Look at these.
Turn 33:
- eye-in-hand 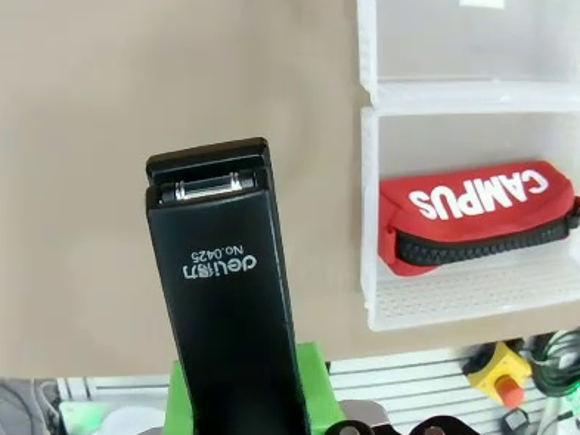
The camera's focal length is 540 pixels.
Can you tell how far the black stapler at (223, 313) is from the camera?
Close to 11.6 cm.

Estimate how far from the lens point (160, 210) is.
The depth is 11.1 cm.

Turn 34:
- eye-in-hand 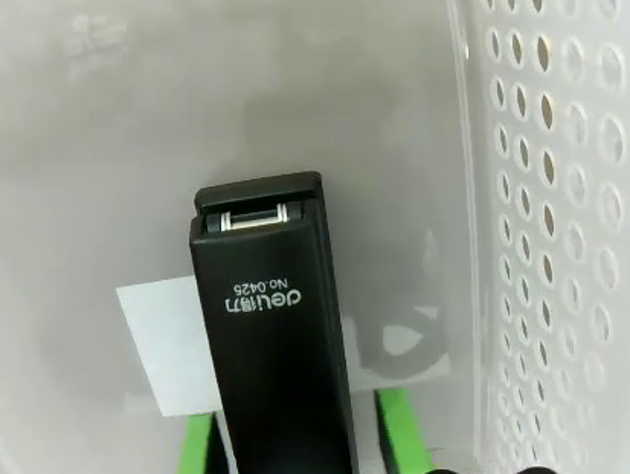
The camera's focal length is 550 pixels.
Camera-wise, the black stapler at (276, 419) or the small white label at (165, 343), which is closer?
The closer one is the black stapler.

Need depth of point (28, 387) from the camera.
16.6 cm.

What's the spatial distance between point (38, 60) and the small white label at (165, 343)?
Looks like 8.9 cm.

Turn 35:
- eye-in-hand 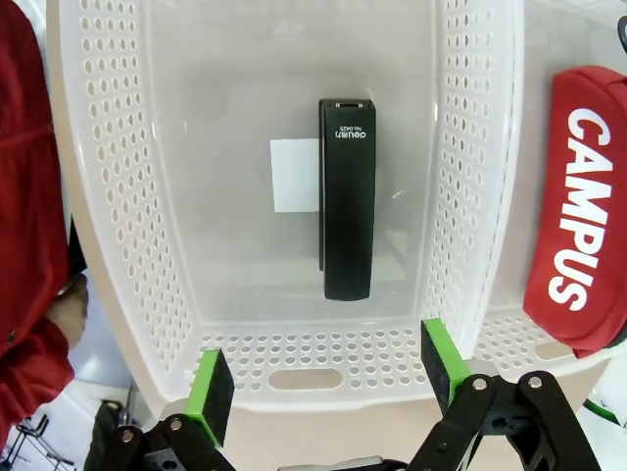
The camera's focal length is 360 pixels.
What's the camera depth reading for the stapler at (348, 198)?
It's about 19.4 cm away.

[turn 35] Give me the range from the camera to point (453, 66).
Maybe 18.1 cm.

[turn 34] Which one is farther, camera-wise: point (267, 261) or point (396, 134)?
It's point (396, 134).

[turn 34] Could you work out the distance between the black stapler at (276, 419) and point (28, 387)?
Roughly 10.1 cm in a straight line.

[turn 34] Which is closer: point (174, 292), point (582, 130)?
Point (582, 130) is closer to the camera.

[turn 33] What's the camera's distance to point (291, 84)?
About 48.7 cm.

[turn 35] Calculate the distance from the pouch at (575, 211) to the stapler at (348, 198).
Somewhere around 16.7 cm.

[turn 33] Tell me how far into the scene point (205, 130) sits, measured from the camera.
Around 49.2 cm.

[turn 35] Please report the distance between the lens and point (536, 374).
Its depth is about 9.0 cm.

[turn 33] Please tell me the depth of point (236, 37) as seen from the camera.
46.4 cm from the camera.

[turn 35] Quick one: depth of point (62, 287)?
33.4 cm.

